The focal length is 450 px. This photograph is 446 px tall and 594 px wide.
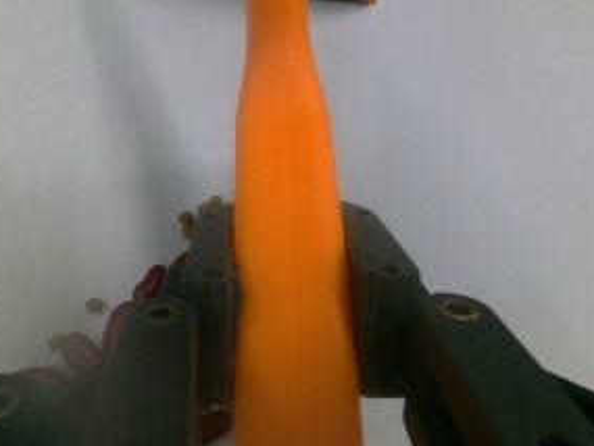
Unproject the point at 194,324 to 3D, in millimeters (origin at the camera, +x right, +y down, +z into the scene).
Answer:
(-15, 15, 67)

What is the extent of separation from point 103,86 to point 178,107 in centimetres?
3.1

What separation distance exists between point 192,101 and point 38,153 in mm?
63

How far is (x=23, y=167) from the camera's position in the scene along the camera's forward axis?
147 millimetres

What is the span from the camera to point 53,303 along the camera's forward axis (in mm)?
131

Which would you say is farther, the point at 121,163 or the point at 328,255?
the point at 121,163

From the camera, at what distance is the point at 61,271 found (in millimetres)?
136

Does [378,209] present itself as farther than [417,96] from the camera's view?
No

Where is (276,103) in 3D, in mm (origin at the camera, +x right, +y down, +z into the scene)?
(-4, -22, 84)

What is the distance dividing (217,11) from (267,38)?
14.4 cm

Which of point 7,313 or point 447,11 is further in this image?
point 447,11

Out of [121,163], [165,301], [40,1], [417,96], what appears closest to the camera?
[165,301]

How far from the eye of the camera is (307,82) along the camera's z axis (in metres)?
0.086

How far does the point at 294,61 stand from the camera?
0.085 metres

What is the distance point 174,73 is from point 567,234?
18.1cm

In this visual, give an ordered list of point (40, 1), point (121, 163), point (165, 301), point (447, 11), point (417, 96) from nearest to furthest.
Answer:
point (165, 301), point (121, 163), point (40, 1), point (417, 96), point (447, 11)

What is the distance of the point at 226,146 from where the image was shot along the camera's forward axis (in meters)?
0.176

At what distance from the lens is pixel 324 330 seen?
78 mm

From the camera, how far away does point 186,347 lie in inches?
2.41

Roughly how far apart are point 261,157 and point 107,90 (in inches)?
4.68

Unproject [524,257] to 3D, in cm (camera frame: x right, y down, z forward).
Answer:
(9.1, 1.4, 19.4)

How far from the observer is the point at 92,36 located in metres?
0.182

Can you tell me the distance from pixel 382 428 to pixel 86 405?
0.107m
